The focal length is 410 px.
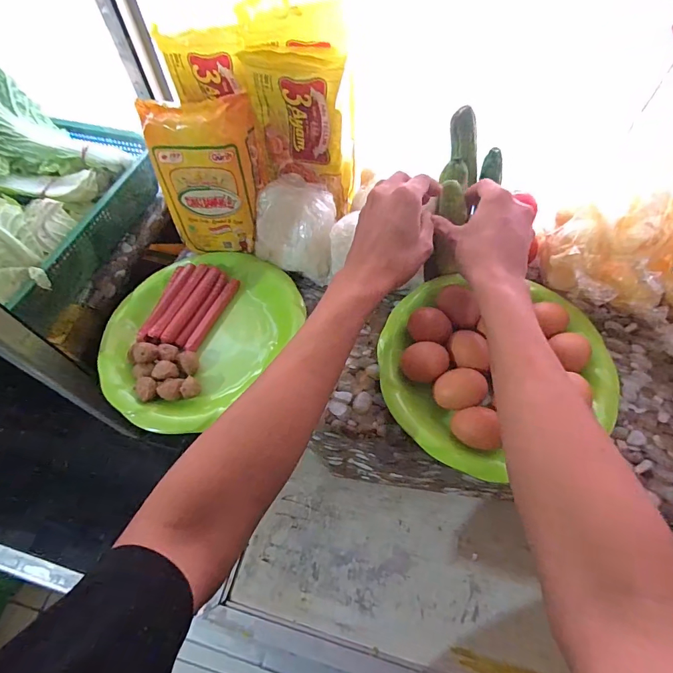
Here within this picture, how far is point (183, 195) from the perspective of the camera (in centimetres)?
49.5

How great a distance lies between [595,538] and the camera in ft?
0.79

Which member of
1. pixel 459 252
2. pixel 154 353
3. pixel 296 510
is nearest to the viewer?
pixel 459 252

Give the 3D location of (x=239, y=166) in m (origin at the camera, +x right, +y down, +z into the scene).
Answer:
(-0.111, -0.195, 0.467)

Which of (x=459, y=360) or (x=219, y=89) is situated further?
(x=219, y=89)

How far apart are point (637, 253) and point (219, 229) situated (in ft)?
1.53

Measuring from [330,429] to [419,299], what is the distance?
0.18 metres

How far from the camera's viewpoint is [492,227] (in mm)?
385

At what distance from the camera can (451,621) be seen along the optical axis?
1.698ft

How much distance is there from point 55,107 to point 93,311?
1.156ft

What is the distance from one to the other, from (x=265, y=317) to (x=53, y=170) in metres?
0.36

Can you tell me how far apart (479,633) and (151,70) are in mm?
831

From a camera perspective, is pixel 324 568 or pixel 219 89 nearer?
pixel 219 89

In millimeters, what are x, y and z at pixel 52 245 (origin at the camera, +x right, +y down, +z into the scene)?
(-359, -115, 512)

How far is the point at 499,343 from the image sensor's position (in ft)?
1.10

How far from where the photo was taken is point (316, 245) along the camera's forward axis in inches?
19.37

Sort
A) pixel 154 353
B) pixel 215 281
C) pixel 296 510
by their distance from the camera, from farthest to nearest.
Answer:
pixel 296 510 → pixel 215 281 → pixel 154 353

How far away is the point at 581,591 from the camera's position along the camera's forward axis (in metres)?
0.24

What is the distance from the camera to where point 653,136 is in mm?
436

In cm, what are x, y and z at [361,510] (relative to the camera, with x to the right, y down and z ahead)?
(3.6, 24.9, 58.0)

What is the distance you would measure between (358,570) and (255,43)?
64.4 centimetres

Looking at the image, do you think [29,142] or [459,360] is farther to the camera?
[29,142]

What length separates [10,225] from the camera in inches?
18.52
